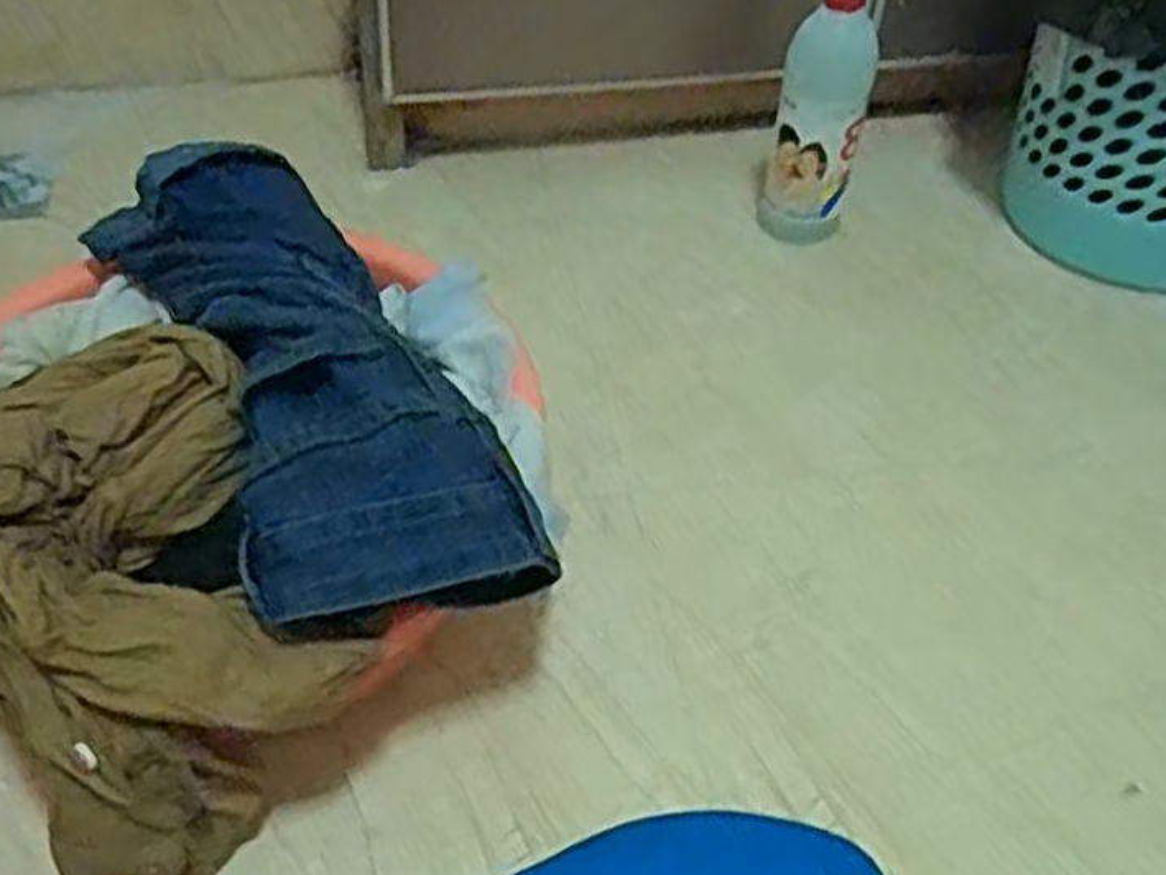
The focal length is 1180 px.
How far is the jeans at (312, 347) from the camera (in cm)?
60.4
